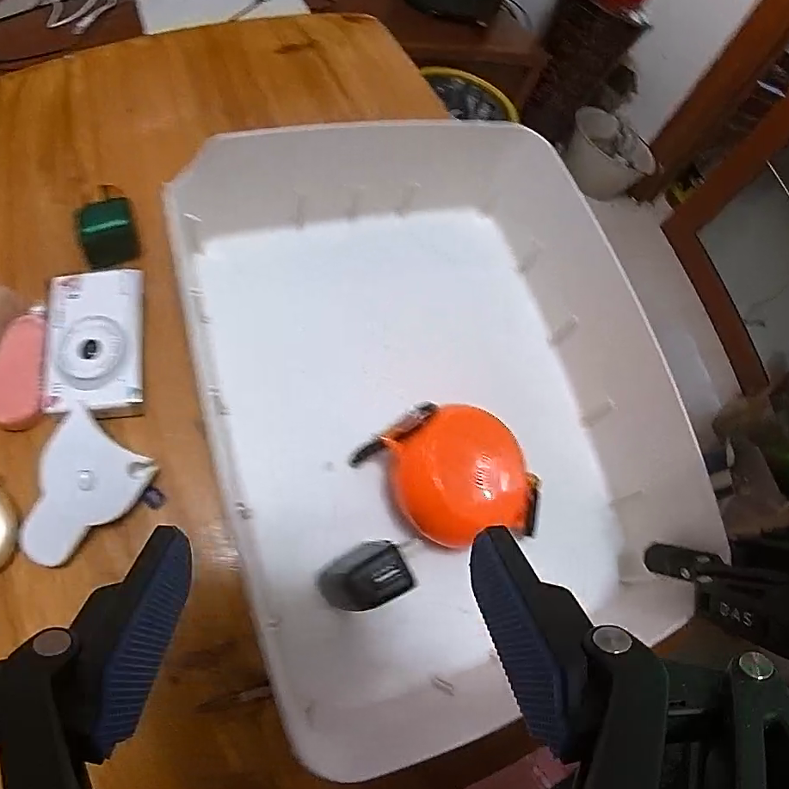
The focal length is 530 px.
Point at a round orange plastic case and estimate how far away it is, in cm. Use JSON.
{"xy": [453, 483], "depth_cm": 25.3}
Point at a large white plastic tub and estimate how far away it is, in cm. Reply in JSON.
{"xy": [410, 720], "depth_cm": 21.7}
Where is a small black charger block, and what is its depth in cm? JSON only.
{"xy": [367, 576], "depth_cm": 22.6}
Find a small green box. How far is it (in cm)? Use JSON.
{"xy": [108, 230], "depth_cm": 28.9}
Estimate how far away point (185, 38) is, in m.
0.41
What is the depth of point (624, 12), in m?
0.85
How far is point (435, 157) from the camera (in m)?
0.31
